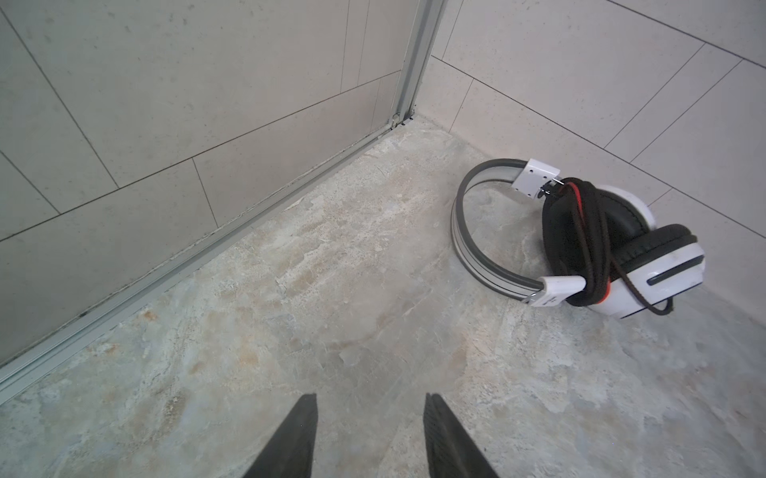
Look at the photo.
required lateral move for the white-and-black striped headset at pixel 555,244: right
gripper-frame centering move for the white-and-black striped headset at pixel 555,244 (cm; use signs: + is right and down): 21.8, 4.1
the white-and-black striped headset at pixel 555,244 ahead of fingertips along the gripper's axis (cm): 21.6
